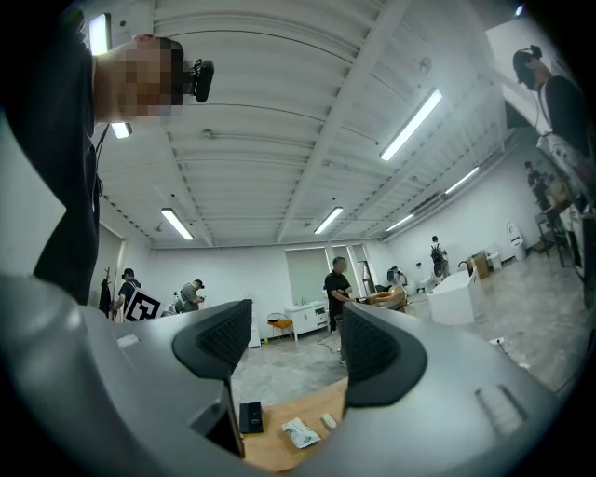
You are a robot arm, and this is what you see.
- Can you tell me whether point (325,249) or point (278,183) is closer to the camera? Use a full sentence.
- Looking at point (325,249) and point (278,183), what sits nearer the lens is point (278,183).
- From where the camera stands, is point (289,313) or point (336,264) closer? Use a full sentence.
- Comparing how far point (289,313) and point (336,264) are from the camera, the nearer is point (336,264).
- Estimate depth: point (246,253). Use a full sentence.
- As far as I can tell, point (246,253) is 383 centimeters from the camera.
- Is it point (300,118) or point (271,141) that's closer to the camera? Use a full sentence.
- In this photo, of point (300,118) and point (271,141), the one closer to the camera is point (300,118).
